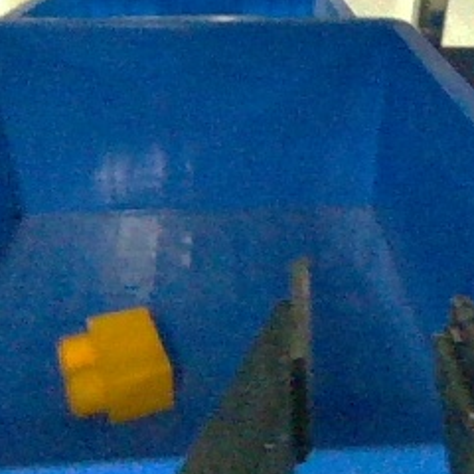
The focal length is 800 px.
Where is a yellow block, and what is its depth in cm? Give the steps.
Position in the image: (117, 366)
Edge pixels: (104, 315), (127, 421)
Apparent size = sqrt((127 - 104)^2 + (421 - 315)^2) = 108 px
True size ≈ 6.6 cm
Distance from the camera = focal length * true size / apparent size = 800 * 6.6 / 108 = 48.9 cm
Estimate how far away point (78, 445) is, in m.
0.444
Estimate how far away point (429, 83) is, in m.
0.528
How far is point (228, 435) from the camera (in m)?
0.075
